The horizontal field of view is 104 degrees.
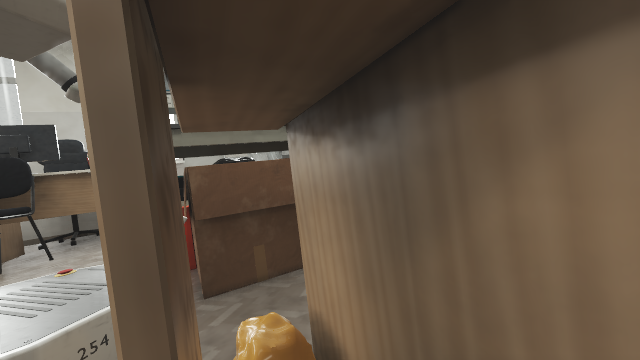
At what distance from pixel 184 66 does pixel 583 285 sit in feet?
0.914

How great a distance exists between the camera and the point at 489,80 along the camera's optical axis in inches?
5.75

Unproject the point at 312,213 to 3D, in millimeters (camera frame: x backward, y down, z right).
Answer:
(-400, 53, -12)

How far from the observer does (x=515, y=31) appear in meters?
0.132

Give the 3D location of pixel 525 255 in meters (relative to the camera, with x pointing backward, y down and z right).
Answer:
(-0.140, 0.042, 0.114)

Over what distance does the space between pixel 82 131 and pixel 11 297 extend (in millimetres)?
3838

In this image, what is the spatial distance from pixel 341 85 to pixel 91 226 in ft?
14.664

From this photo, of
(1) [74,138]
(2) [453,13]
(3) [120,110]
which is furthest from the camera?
(1) [74,138]

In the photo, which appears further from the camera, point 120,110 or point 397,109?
point 397,109

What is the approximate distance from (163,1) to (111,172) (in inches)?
3.72

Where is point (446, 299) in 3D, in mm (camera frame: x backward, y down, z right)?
(-191, 90, 95)

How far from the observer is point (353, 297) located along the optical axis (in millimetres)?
316

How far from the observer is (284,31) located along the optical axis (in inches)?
6.51

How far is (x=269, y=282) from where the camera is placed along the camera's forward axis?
1138mm

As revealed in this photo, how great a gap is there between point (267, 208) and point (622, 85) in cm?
115.5

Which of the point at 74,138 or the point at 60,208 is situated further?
the point at 74,138

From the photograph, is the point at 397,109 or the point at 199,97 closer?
the point at 397,109

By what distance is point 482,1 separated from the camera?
144mm

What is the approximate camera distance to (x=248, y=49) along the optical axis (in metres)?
0.182

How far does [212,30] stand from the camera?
15.5cm

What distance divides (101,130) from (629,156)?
0.663 feet

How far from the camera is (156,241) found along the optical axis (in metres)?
0.095

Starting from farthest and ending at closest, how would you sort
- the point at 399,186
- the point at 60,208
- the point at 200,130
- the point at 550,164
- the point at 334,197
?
the point at 60,208 → the point at 200,130 → the point at 334,197 → the point at 399,186 → the point at 550,164
